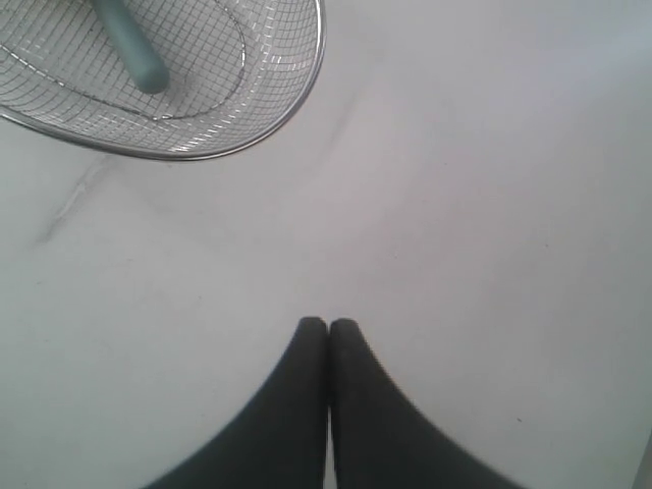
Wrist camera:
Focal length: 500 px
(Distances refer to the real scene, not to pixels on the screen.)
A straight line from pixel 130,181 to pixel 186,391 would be 15.1cm long.
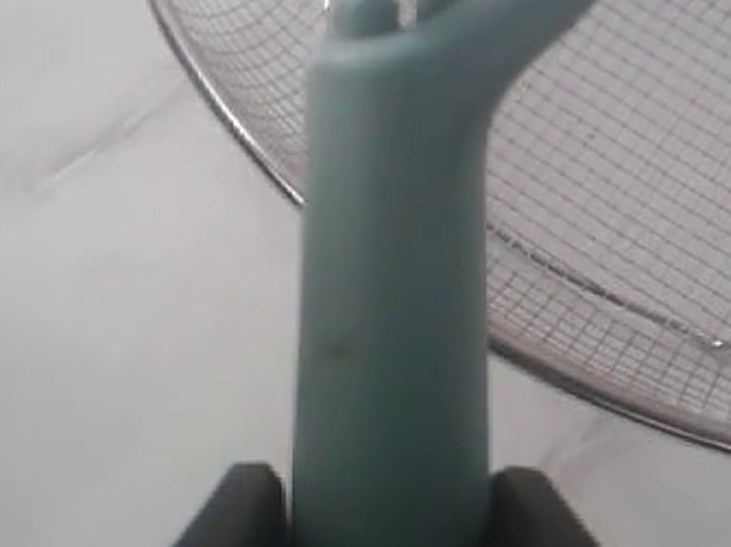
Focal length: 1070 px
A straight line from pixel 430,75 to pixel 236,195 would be 24.9cm long.
